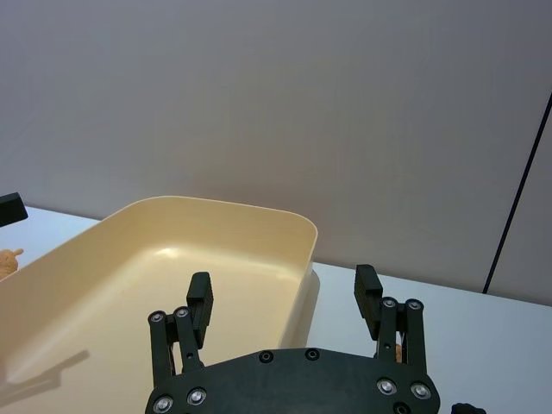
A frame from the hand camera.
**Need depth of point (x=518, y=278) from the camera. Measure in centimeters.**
39.8

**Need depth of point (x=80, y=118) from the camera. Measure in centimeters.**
48.2

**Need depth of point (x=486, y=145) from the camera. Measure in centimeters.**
34.7

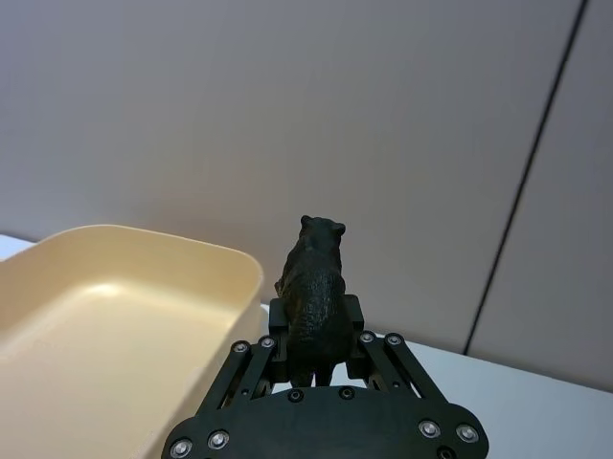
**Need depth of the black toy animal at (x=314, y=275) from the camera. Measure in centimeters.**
15.5

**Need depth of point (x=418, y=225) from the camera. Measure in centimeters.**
34.9

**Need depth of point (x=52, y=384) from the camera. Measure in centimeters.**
33.4

